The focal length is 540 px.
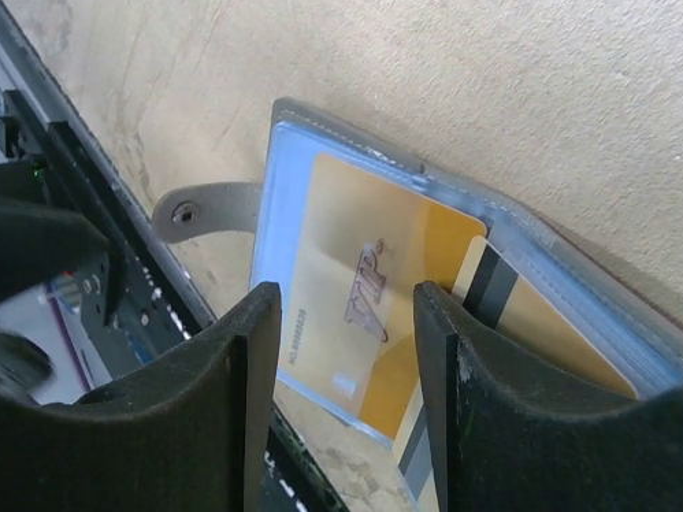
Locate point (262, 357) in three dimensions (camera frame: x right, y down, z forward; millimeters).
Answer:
(-17, 21, 114)

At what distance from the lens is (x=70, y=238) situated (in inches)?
5.55

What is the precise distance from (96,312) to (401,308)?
0.296 meters

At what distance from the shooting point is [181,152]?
0.835 feet

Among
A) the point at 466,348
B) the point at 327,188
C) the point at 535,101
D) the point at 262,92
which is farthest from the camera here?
the point at 262,92

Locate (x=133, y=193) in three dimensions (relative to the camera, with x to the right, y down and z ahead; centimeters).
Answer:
(-12.0, -3.6, 31.0)

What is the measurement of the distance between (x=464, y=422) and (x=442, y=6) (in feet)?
0.337

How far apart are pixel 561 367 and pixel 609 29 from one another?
7.2 cm

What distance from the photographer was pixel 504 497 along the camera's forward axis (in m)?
0.066

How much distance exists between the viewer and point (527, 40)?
120 mm

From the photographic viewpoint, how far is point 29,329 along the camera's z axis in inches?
19.12

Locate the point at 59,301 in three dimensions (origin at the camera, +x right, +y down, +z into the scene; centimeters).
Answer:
(-23.3, 3.8, 44.7)

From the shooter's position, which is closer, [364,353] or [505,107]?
[505,107]

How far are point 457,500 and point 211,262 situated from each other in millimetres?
193

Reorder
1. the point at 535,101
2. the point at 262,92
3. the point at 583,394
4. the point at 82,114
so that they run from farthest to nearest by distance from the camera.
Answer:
the point at 82,114 → the point at 262,92 → the point at 535,101 → the point at 583,394

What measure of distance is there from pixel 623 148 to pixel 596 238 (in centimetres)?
2.1

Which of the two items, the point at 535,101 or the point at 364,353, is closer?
the point at 535,101

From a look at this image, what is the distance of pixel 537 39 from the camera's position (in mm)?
118

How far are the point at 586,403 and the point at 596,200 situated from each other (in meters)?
0.090

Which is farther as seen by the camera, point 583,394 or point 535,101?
point 535,101

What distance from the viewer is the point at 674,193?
0.106 metres

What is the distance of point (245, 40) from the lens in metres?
0.196

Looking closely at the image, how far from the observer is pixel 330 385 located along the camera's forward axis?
0.187m
